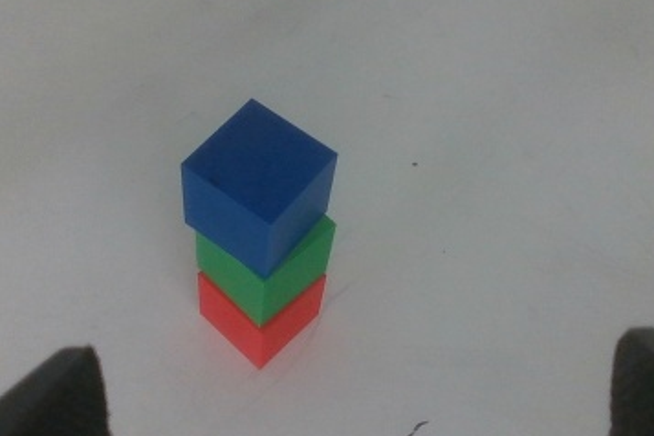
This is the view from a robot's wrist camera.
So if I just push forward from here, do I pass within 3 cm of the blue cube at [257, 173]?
nope
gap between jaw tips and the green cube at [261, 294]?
28.8 cm
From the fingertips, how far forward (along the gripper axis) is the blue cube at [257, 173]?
23.7 cm
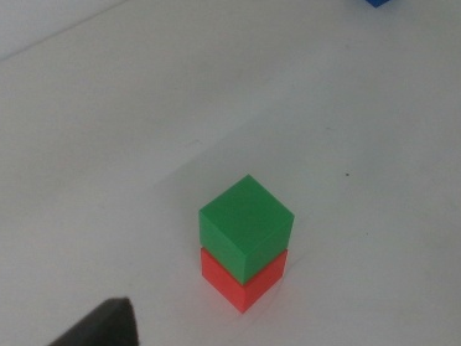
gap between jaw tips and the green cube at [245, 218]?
28.2 cm
